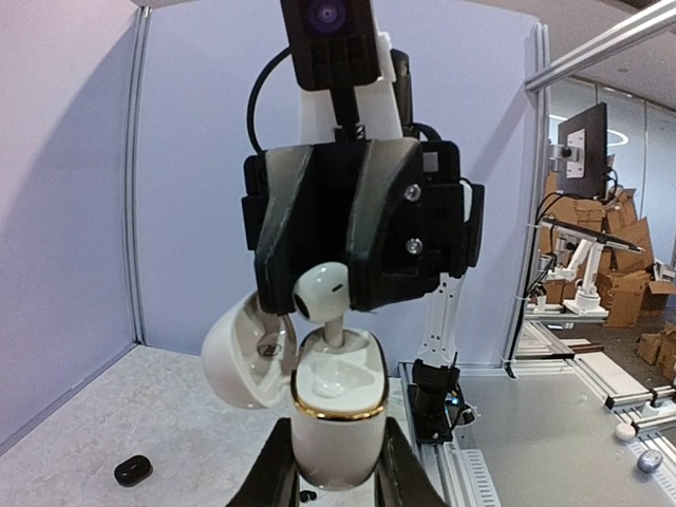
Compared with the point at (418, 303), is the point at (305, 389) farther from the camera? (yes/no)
No

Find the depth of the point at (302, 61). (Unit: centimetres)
13.2 cm.

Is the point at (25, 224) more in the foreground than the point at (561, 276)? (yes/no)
Yes

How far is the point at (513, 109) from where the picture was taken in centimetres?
74.4 cm.

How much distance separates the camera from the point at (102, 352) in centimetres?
Somewhere near 76.6 cm.

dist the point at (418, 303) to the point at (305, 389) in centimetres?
That's roughly 81.9 cm.

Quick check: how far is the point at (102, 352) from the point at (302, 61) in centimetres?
About 92.7 cm, straight-line.

